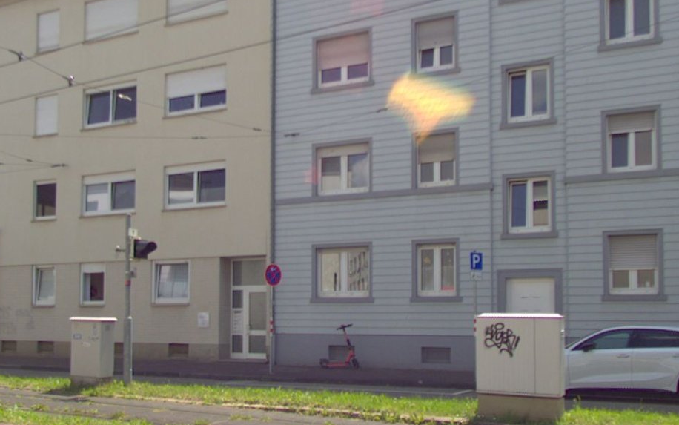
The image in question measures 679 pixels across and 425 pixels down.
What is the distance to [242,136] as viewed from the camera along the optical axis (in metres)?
23.0

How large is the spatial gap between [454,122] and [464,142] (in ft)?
2.10

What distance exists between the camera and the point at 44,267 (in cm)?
2579

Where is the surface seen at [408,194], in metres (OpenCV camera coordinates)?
(1.86, -0.45, 20.73)

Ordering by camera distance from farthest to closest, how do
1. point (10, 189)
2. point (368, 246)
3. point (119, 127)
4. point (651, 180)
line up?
point (10, 189)
point (119, 127)
point (368, 246)
point (651, 180)

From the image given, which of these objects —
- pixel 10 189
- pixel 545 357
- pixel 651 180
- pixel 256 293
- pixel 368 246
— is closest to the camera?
pixel 545 357

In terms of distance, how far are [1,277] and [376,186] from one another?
48.2 feet

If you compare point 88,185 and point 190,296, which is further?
point 88,185

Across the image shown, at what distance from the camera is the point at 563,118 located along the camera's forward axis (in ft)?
64.4

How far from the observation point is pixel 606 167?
62.3 feet

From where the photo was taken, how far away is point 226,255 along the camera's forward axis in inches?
914

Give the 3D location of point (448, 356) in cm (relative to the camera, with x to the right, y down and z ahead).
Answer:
(278, 360, 1913)

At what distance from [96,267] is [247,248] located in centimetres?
727

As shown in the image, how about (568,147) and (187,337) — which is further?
(187,337)

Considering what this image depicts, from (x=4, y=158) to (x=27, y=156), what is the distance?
116cm

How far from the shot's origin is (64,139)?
84.2ft

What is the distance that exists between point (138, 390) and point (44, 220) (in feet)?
53.9

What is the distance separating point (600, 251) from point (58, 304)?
17.5 metres

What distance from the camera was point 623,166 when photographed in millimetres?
18861

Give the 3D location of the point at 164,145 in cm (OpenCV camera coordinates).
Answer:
(-577, -213, 2404)

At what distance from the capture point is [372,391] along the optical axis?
1091 centimetres

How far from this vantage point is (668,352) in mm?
13867

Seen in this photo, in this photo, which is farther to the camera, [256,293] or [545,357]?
[256,293]
